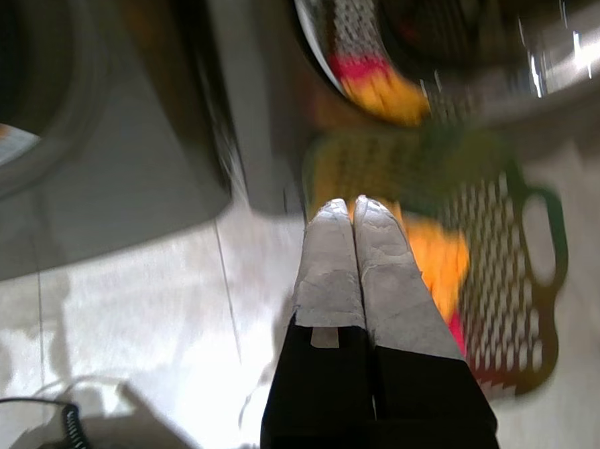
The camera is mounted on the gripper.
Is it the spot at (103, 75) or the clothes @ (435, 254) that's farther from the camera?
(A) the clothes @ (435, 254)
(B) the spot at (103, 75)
(A) the clothes @ (435, 254)

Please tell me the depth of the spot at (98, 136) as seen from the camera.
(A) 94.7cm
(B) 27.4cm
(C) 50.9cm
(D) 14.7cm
(C) 50.9cm

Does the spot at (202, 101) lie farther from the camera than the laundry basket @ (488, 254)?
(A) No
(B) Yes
(A) No

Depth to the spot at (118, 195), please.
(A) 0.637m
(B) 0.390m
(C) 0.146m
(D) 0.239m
(A) 0.637m

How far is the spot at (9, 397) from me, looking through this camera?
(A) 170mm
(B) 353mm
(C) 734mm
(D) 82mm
(C) 734mm

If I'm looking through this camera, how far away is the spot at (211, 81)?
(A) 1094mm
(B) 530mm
(B) 530mm

